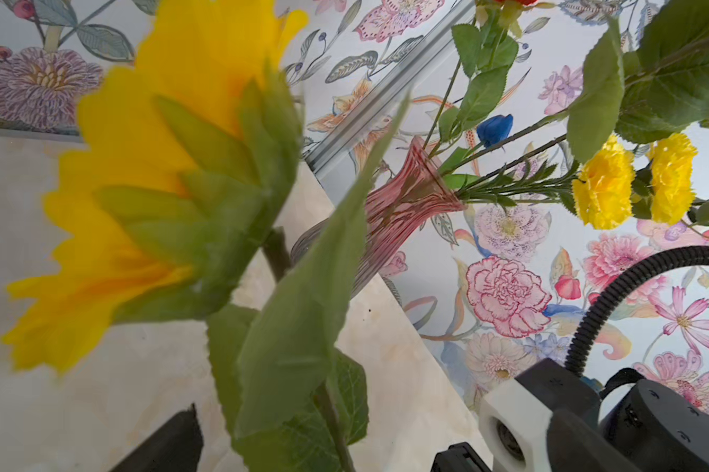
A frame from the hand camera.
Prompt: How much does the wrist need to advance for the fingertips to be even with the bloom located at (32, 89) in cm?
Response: Approximately 23.5cm.

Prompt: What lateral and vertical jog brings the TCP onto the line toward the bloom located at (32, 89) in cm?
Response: Slide 27.0cm to the left and 5.5cm up.

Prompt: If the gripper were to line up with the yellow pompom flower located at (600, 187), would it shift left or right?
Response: My answer: right.

